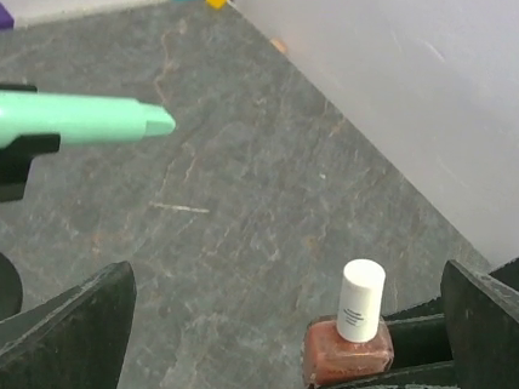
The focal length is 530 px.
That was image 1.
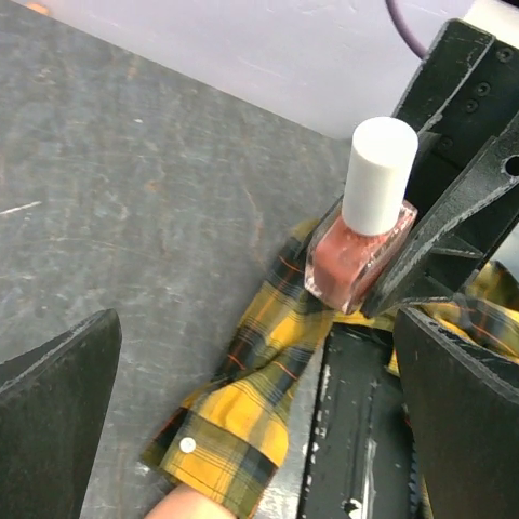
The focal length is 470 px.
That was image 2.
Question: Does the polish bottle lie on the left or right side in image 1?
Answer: right

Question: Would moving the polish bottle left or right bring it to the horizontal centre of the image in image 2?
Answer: left

